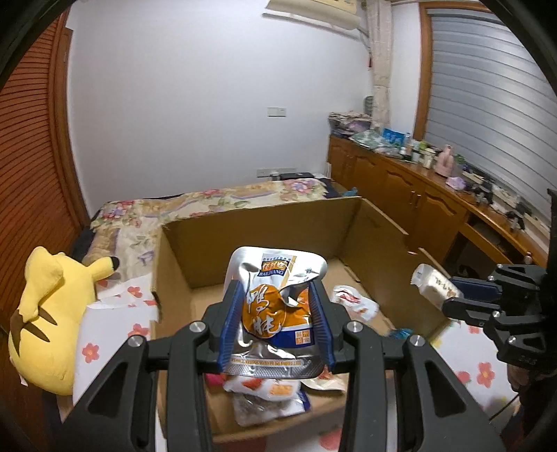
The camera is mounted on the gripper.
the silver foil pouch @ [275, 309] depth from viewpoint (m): 0.111
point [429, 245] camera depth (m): 1.162
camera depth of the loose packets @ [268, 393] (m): 0.172
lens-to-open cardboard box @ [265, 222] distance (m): 0.292
